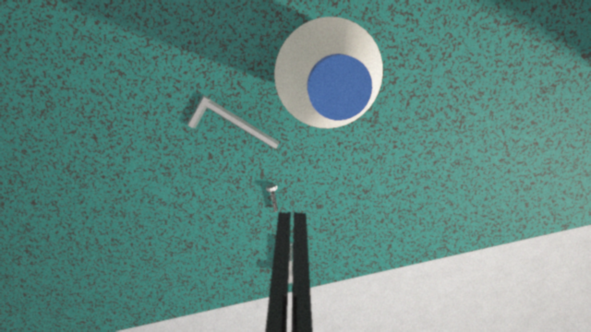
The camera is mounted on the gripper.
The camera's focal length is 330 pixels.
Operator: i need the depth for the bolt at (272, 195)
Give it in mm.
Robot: around 359 millimetres
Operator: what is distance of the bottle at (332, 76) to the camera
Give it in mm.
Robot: around 149 millimetres
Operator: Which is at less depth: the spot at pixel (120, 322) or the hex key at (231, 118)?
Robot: the hex key at (231, 118)
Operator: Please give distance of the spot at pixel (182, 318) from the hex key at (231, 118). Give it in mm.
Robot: around 1601 millimetres
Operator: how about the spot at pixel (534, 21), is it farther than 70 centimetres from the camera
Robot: no
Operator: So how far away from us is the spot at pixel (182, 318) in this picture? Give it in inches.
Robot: around 63.8 inches
